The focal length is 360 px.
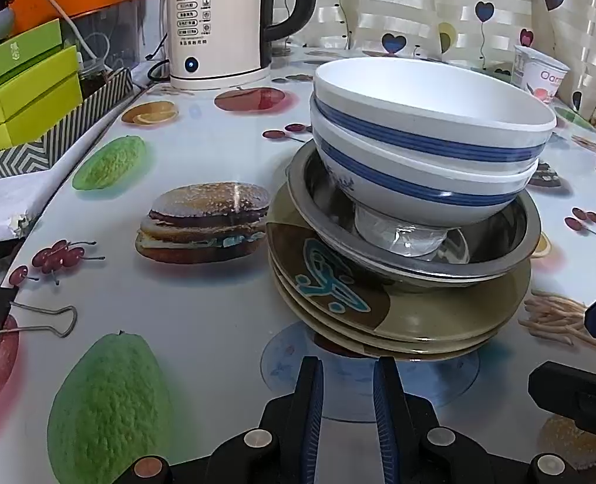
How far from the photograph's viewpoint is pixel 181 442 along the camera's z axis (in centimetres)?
13.6

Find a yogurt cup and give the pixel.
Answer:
(541,74)

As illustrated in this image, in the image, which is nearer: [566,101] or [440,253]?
[440,253]

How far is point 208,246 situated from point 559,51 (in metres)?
0.761

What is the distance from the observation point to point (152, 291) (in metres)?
0.198

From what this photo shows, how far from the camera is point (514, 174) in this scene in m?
0.121

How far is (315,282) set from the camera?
161mm

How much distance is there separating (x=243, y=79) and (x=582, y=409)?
0.480 metres

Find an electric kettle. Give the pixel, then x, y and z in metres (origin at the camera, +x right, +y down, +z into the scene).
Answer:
[224,1], at (-0.098, -0.294, 0.364)

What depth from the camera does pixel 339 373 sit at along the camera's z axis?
16.2cm

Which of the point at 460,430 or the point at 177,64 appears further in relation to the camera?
the point at 177,64

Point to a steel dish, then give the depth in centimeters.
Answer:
[500, 242], 16.5 centimeters

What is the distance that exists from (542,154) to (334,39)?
45.5 centimetres

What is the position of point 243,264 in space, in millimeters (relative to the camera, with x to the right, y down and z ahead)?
(-33, 13, 213)

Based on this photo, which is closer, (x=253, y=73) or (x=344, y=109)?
(x=344, y=109)

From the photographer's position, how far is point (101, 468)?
124mm

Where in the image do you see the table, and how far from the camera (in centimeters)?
(206, 330), 18.0 centimeters

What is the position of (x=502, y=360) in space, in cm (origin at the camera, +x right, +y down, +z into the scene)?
(10.8, 6.2, 16.2)

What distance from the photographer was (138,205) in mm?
257

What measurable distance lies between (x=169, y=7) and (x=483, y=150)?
1.480 feet

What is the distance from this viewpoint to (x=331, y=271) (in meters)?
0.166
